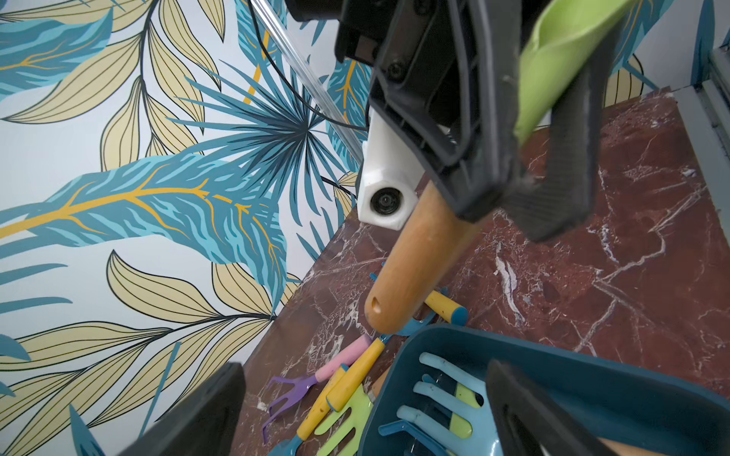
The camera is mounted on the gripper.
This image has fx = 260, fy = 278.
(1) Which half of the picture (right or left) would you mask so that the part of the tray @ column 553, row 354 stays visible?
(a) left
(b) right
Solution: a
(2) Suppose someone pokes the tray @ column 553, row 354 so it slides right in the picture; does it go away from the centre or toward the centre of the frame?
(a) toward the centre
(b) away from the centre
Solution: b
